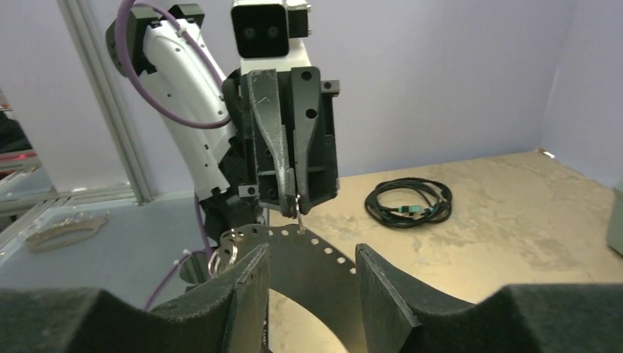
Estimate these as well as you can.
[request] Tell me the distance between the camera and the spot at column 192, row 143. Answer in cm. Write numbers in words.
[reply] forty-five centimetres
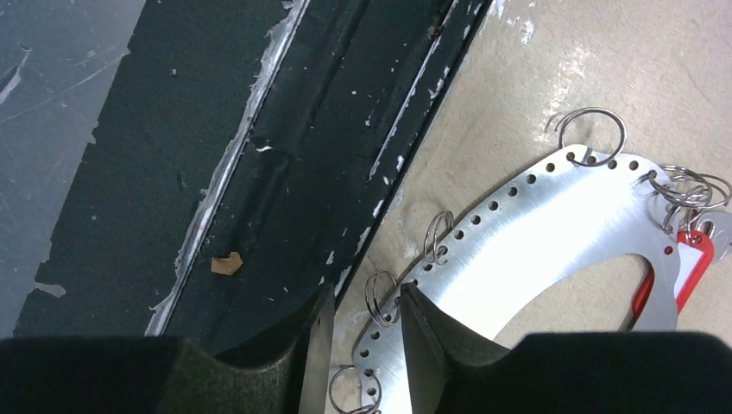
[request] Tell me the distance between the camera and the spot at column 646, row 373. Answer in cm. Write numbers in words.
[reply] three centimetres
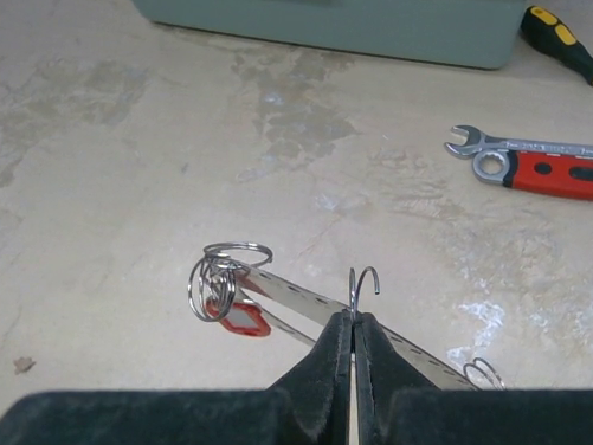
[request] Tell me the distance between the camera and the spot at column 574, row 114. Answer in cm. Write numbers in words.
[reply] forty-three centimetres
